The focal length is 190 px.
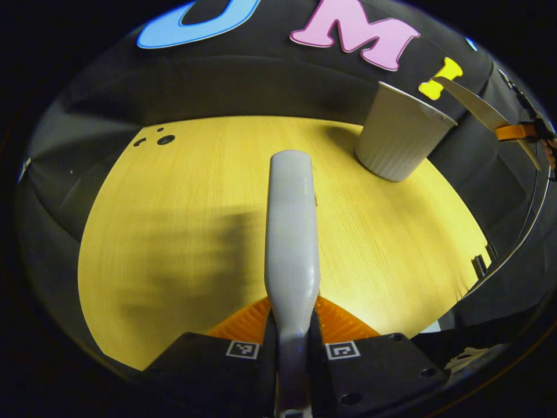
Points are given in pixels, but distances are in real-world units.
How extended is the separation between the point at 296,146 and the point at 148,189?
1.158ft

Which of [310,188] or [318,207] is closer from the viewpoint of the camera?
[310,188]

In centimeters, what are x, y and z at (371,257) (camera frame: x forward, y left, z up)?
(26.4, -15.0, -8.9)

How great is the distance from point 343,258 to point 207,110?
1.852 ft

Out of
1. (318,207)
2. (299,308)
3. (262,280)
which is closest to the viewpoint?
(299,308)

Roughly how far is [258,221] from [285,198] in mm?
165

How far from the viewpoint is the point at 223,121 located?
478mm

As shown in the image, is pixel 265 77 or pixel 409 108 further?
pixel 265 77

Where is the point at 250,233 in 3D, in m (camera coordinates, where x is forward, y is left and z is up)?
(0.270, 0.042, -0.040)

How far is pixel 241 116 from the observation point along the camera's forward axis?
1.670 ft

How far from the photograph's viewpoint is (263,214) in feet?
0.962

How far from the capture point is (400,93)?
228 mm

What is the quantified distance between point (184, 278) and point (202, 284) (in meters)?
0.027

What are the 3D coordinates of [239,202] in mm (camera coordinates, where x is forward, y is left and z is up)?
(302, 64, 11)

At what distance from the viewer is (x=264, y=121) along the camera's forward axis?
0.501 meters

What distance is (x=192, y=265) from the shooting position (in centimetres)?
22.5

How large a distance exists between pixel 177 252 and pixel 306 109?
56.3 cm

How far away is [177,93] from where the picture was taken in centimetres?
36.8

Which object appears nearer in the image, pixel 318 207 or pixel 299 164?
pixel 299 164

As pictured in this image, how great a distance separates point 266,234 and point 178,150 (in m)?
0.389

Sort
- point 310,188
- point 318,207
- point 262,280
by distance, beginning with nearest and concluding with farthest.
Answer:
point 310,188
point 262,280
point 318,207

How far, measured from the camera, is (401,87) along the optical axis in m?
0.374

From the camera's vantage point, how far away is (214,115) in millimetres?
481
